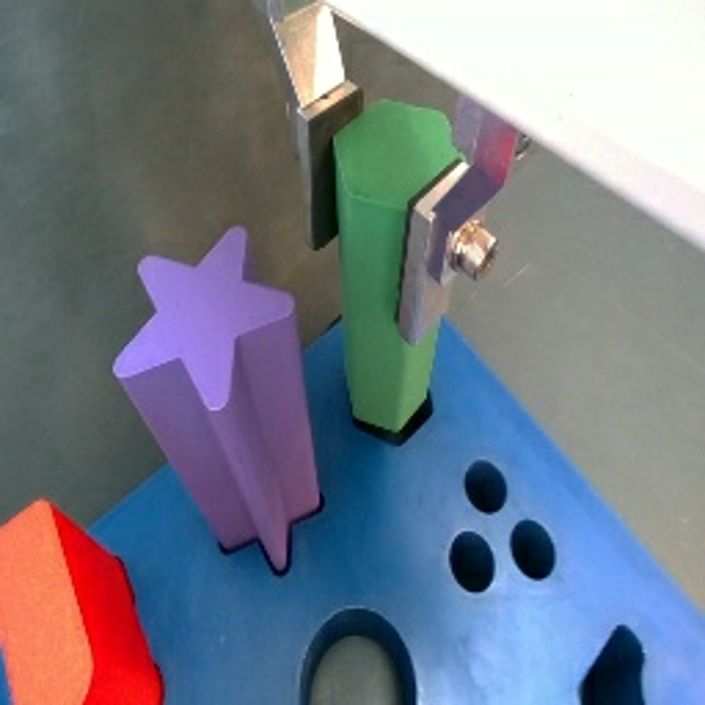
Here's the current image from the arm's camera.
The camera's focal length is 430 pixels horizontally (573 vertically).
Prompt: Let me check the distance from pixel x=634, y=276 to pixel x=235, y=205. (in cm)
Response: Approximately 28.1 centimeters.

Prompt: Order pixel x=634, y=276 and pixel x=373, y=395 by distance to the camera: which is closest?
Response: The closer one is pixel x=373, y=395.

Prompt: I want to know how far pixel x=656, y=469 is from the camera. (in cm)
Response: About 24.6 centimeters from the camera.

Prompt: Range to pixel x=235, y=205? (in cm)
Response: Roughly 24.6 centimeters.

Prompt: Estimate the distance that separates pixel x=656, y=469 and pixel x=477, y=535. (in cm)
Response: About 13.9 centimeters.

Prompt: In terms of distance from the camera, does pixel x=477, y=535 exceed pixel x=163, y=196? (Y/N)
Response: N

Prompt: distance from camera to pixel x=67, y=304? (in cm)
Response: I'd estimate 20.4 centimeters.

